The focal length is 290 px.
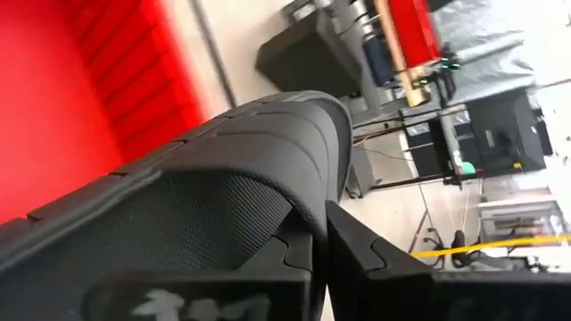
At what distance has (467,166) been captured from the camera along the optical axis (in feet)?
7.055

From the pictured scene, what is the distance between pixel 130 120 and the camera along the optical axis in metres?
0.405

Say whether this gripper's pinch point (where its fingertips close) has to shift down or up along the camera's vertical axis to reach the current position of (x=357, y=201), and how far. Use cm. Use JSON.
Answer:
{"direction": "down", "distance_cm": 37.5}

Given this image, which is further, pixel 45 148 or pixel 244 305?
pixel 45 148

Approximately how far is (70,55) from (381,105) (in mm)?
2394

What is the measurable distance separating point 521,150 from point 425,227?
2.485 metres

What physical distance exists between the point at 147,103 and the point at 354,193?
252.5cm

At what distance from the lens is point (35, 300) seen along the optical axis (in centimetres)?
9.0

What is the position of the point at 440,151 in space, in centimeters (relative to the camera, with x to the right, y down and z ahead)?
(125.5, -8.8, 234.7)

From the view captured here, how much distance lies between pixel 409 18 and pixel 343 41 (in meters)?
0.577

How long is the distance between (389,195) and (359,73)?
1.835m

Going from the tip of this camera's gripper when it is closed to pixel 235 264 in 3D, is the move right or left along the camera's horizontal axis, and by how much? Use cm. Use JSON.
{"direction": "left", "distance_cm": 3.4}

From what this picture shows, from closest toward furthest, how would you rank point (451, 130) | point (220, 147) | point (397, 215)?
point (220, 147)
point (451, 130)
point (397, 215)

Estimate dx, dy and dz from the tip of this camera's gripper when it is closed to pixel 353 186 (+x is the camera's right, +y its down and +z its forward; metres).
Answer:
(0.625, 0.217, 2.626)

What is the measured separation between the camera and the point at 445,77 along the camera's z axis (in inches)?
102.92

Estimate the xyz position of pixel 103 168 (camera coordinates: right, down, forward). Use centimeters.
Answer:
(-26.1, 1.0, 40.8)

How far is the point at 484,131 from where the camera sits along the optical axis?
2145mm

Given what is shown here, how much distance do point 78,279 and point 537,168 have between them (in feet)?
8.501

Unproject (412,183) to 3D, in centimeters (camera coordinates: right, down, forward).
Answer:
(116.3, 19.6, 265.9)

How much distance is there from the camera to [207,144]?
0.328ft

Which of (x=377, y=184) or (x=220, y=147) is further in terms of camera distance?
(x=377, y=184)

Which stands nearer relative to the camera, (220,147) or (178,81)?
(220,147)

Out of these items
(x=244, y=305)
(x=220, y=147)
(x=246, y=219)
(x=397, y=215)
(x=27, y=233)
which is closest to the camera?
(x=244, y=305)

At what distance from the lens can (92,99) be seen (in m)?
0.417

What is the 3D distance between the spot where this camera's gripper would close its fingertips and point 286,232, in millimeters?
34

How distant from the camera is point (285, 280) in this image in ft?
0.114

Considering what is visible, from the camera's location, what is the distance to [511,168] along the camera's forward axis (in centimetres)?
200.2
